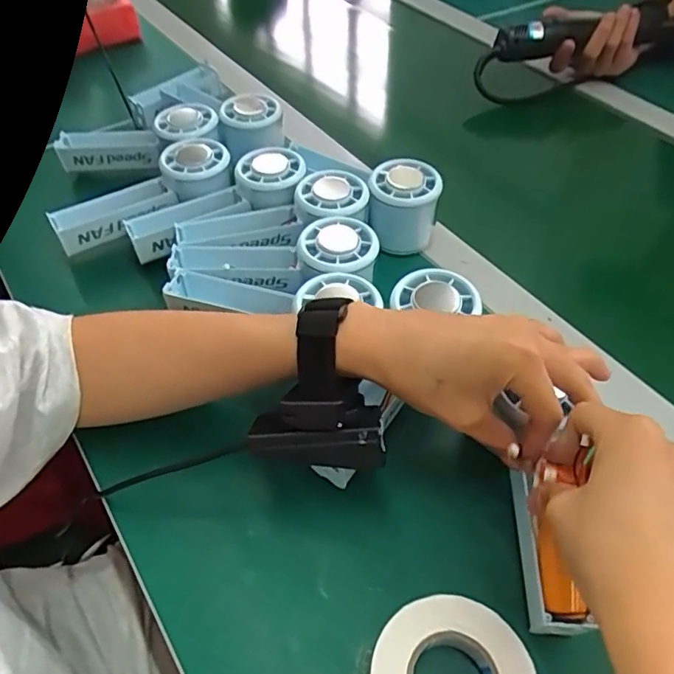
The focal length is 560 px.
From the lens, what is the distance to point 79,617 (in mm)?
424

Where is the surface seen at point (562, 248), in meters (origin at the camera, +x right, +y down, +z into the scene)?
(0.425, -0.168, 1.050)

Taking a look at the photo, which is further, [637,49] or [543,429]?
[637,49]

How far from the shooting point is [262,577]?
30.8 centimetres

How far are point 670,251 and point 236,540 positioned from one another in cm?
92.7

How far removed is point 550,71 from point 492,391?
0.570 metres

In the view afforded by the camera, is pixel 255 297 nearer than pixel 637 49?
Yes

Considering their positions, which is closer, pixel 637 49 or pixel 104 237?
pixel 104 237

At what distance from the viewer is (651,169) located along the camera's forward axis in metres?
0.752

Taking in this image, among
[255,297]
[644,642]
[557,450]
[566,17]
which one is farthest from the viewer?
[566,17]

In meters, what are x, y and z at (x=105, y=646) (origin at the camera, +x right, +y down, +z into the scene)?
(-0.172, 0.229, 0.411)

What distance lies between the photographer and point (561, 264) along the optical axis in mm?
1099

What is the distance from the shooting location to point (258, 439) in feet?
0.946

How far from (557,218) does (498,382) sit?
0.790 meters

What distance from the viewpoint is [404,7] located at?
857mm

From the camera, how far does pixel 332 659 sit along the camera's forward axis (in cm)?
28.3

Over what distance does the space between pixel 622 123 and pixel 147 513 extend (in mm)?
638

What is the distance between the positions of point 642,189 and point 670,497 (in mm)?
732

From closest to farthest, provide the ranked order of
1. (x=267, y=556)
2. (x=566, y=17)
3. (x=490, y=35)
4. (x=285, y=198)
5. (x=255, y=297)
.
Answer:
(x=267, y=556) < (x=255, y=297) < (x=285, y=198) < (x=566, y=17) < (x=490, y=35)

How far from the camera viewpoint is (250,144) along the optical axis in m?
0.499

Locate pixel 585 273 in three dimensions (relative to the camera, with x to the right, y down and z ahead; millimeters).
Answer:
(488, -125, 1092)

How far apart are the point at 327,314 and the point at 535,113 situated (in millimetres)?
475

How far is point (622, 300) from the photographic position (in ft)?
3.697
